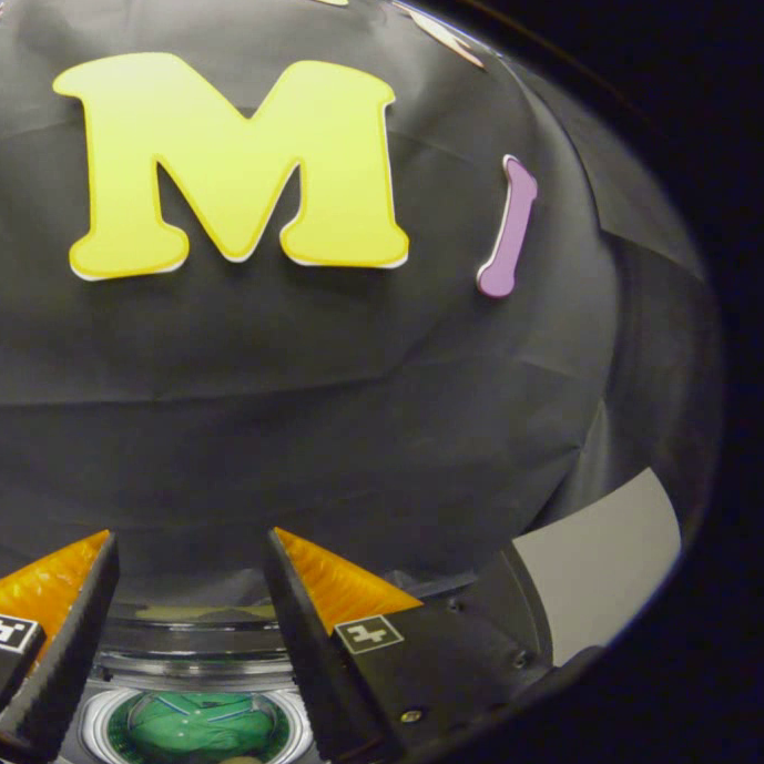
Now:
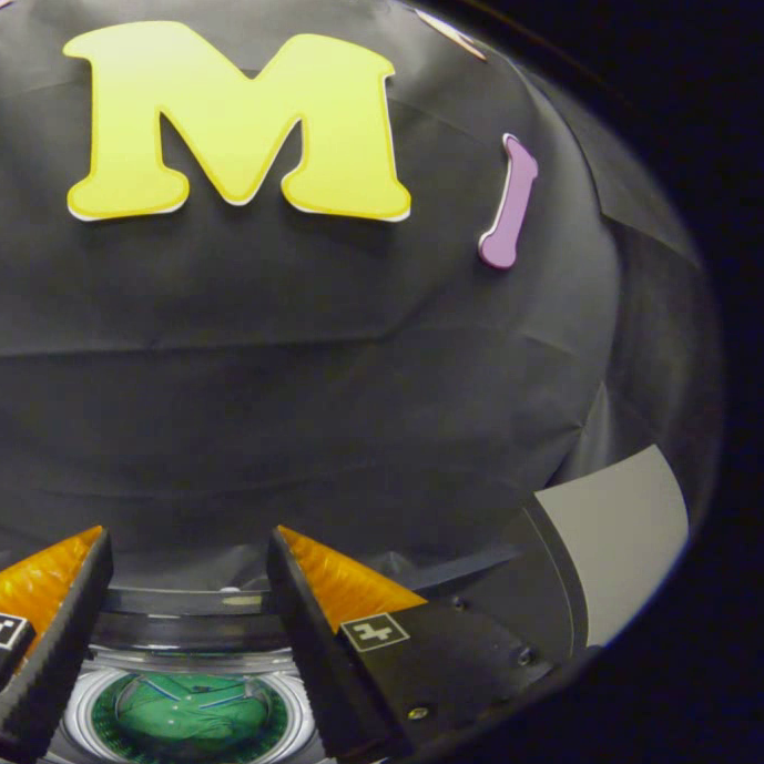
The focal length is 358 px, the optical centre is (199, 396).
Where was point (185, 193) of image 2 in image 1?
[185, 251]
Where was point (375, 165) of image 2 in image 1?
[373, 210]
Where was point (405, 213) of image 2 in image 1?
[403, 258]
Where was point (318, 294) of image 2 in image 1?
[317, 342]
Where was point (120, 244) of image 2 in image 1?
[123, 301]
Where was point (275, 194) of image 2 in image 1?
[274, 247]
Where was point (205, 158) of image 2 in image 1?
[204, 212]
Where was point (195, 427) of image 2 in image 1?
[201, 467]
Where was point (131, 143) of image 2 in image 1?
[129, 198]
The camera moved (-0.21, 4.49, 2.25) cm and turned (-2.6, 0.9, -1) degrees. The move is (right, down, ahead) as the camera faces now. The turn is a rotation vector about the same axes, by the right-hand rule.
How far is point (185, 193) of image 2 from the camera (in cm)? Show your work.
In image 1: (185, 251)
Lens distortion: too large to triangulate
Depth by eye ≈ 29.2 cm
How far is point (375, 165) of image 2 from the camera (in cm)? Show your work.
In image 1: (373, 210)
Lens distortion: too large to triangulate
Depth by eye ≈ 27.2 cm
